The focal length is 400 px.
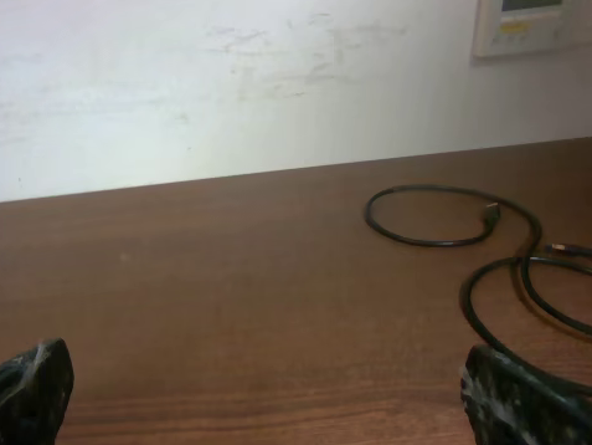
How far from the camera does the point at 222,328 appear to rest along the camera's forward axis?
13.55 inches

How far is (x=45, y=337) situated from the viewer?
0.344 metres

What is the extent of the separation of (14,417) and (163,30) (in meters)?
0.544

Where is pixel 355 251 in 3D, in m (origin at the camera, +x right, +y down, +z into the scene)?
(0.062, 0.031, 0.431)

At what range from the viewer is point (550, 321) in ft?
1.091

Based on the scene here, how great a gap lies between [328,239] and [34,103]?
0.451m

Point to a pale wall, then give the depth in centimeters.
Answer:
[188, 85], 55.3 centimeters

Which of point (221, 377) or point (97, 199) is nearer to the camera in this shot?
point (221, 377)

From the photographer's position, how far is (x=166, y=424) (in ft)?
0.881

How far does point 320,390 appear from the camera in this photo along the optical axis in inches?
11.26

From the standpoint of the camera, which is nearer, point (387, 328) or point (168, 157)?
point (387, 328)

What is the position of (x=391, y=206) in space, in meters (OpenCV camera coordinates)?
(0.118, -0.019, 0.510)

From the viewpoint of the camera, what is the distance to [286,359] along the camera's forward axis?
1.022 feet

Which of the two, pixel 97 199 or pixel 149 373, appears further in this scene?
pixel 97 199

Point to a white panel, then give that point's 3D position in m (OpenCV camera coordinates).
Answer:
(554, 24), at (0.350, -0.269, 0.564)

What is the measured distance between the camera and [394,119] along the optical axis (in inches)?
24.15

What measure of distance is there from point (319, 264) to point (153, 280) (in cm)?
17.2

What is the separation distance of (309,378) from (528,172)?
0.450 meters

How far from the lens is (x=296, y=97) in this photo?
580mm
